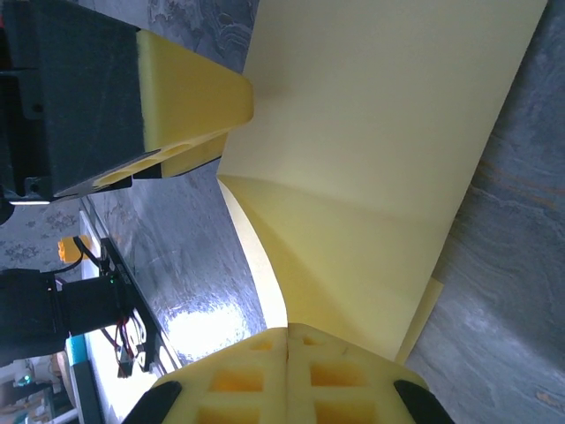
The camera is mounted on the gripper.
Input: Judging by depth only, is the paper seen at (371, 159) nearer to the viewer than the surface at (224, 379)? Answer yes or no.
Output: No.
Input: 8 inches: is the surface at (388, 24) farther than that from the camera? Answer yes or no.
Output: No.
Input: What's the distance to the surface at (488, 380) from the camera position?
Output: Around 0.102 meters.
